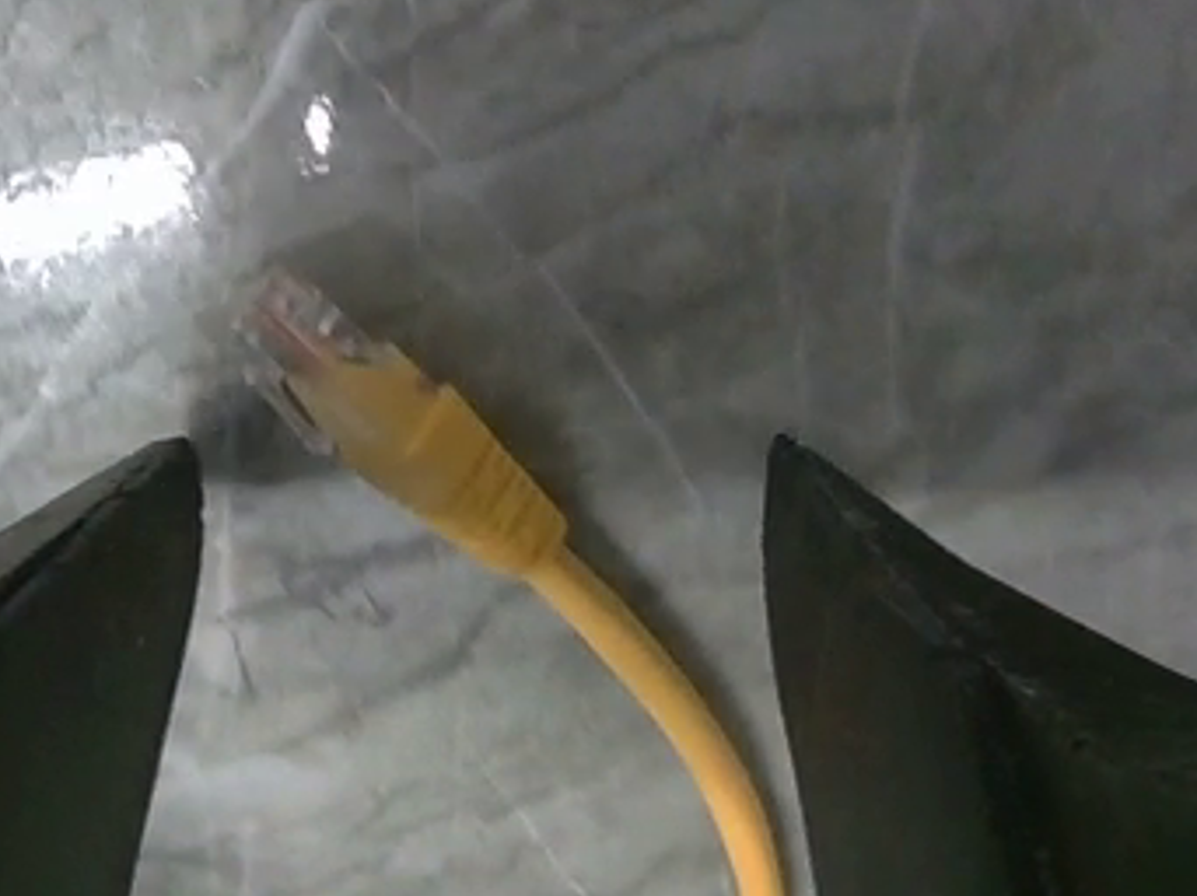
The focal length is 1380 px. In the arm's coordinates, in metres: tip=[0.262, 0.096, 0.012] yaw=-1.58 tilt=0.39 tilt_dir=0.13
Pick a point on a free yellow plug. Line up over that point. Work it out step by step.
Free yellow plug: at (376, 393)
Going straight down, the gripper lands at: (473, 478)
Gap right in the image: about -0.009 m
Gap up in the image: about 0.013 m
Image right, in the arm's axes = (cos(yaw), sin(yaw)) = (cos(-1.58), sin(-1.58)) = (-0.009, -1.000)
Image up, in the arm's axes = (-sin(yaw), cos(yaw)) = (1.000, -0.009)
Move = gap right * image right + gap up * image up = -0.009 * (-0.009, -1.000) + 0.013 * (1.000, -0.009) = (0.013, 0.009) m
New position = tip + move = (0.262, 0.096) + (0.013, 0.009) = (0.275, 0.105) m
Length of the move = sqrt(0.013^2 + 0.009^2) = 0.016 m
Already lined up (within 0.02 m)? 0.016 < 0.02, so yes
